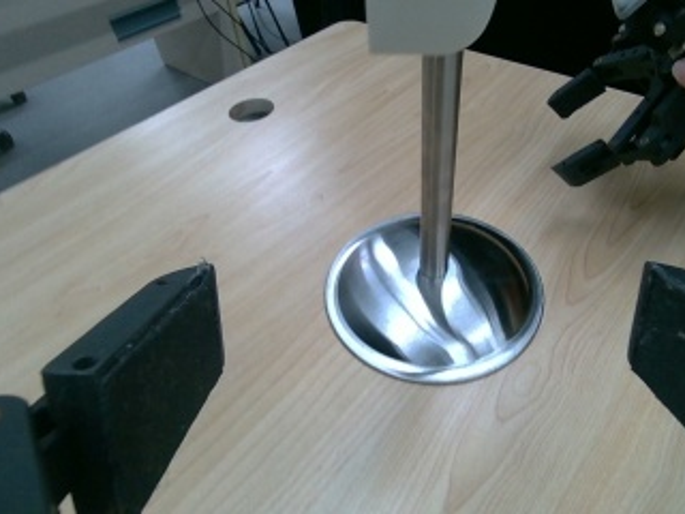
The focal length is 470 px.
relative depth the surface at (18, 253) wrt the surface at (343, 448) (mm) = 140
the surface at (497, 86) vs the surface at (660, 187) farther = surface at (497, 86)
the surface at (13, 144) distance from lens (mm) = 1688
